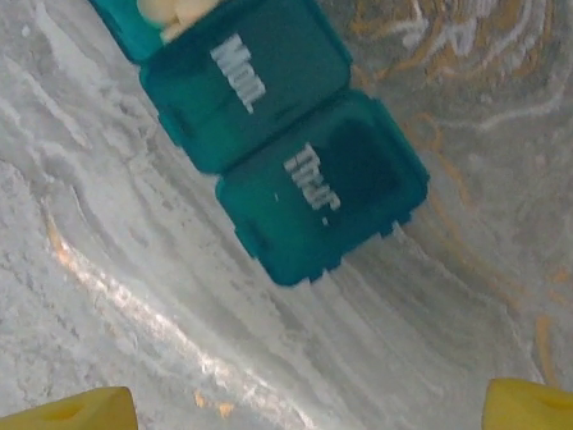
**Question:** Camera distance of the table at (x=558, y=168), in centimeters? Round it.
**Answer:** 12 centimeters

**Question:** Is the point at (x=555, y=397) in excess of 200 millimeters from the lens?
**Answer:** No

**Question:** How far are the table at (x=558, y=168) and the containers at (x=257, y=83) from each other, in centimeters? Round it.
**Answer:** 7 centimeters

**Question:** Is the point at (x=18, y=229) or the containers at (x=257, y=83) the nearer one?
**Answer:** The containers at (x=257, y=83)

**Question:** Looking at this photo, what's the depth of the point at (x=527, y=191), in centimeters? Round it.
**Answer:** 12 centimeters

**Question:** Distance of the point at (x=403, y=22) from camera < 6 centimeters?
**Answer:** No

